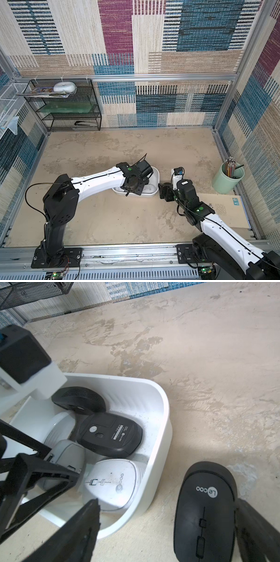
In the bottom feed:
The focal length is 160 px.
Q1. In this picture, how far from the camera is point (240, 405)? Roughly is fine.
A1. About 0.20 metres from the camera.

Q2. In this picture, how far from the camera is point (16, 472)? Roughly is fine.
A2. About 0.15 metres from the camera.

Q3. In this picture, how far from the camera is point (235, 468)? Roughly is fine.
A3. About 0.17 metres from the camera.

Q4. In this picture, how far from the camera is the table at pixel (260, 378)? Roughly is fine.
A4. About 0.20 metres from the camera.

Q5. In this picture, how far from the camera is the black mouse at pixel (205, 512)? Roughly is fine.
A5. About 0.14 metres from the camera.

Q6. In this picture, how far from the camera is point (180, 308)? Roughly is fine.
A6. About 0.36 metres from the camera.

